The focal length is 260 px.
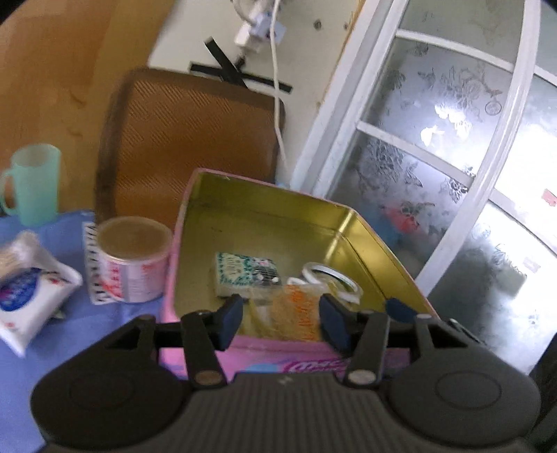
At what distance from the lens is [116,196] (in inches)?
14.12

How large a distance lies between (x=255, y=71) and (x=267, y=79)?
3.3 cm

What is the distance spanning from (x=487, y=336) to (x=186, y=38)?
74.6cm

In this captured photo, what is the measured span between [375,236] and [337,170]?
26.1 cm

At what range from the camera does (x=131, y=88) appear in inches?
11.61

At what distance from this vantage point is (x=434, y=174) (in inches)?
17.45

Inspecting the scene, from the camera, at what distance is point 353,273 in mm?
421

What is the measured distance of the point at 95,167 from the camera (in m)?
0.333

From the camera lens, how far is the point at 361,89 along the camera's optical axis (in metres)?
0.527

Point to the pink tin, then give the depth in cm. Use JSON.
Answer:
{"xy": [265, 213], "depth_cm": 46.1}

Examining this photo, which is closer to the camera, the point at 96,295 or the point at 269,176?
the point at 96,295

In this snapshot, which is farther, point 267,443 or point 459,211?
point 459,211

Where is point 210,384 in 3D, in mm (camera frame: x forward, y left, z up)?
(56, 19, -36)

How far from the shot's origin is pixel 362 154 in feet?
1.862

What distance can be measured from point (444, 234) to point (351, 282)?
0.785 ft

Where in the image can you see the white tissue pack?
(28, 300)

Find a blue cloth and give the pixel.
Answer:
[70, 335]

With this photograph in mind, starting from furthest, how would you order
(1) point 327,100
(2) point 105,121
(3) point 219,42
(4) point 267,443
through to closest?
(1) point 327,100 → (3) point 219,42 → (2) point 105,121 → (4) point 267,443

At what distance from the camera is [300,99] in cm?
53.1

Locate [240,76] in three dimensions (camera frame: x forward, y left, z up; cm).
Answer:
(41.0, 8.3, 30.5)
